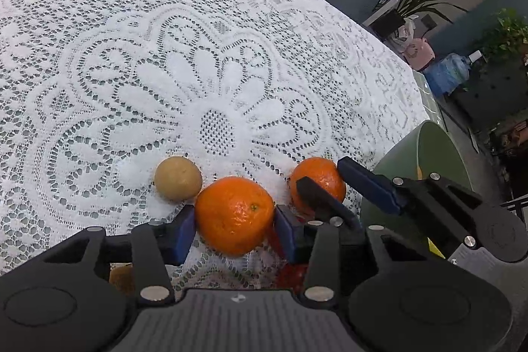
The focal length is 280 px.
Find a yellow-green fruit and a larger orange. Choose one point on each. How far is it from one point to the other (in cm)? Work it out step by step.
Yellow-green fruit: at (179, 180), depth ~ 15.0 cm
Larger orange: at (233, 210), depth ~ 13.7 cm
Gap in the image plane ~ 3.3 cm
Depth gap = 15.0 - 13.7 = 1.3 cm
Straight-line distance = sqrt(gap in the image plane**2 + depth gap**2) = sqrt(3.3**2 + 1.3**2) = 3.5 cm
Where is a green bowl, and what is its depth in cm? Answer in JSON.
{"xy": [427, 149], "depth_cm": 26.2}
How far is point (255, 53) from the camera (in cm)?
25.7
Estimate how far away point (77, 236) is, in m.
0.086
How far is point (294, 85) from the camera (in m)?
0.267
